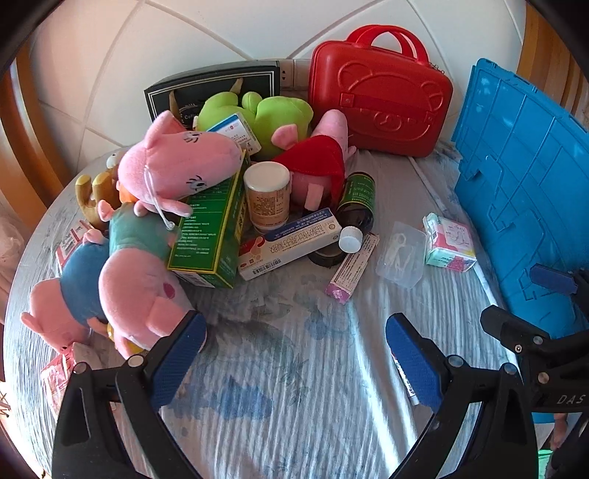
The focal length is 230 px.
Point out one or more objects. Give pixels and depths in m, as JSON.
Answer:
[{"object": "white-capped beige jar", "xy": [266, 193], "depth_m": 0.230}, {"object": "long white-and-blue carton", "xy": [290, 247], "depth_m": 0.267}, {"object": "lime green plush", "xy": [257, 118], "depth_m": 0.314}, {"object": "green cardboard medicine box", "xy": [209, 228], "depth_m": 0.204}]

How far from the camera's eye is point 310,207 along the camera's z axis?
0.962ft

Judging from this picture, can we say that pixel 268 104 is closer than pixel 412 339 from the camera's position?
No

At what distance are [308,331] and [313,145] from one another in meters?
0.236

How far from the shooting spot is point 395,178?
401 millimetres

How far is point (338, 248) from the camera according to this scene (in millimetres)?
283

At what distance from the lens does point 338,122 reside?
32.1 cm

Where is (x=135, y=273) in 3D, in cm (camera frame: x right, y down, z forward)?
(-12.9, 2.0, 15.2)

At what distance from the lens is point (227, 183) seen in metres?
0.225

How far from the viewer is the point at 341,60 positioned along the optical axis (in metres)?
0.280

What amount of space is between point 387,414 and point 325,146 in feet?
1.119

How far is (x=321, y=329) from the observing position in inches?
9.59

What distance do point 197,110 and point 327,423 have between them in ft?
1.752

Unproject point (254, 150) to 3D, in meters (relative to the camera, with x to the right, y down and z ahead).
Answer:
(-0.058, -0.147, 0.312)

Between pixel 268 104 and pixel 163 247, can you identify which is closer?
pixel 163 247

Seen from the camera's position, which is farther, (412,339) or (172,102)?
(172,102)

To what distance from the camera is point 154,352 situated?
0.072 meters

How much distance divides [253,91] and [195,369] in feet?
1.479
